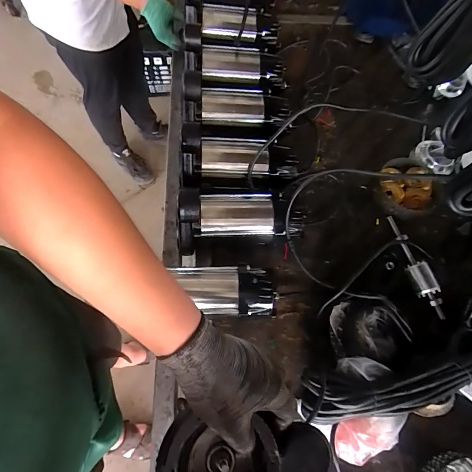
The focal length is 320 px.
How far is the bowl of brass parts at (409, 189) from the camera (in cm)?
70.2
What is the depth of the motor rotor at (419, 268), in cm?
62.5
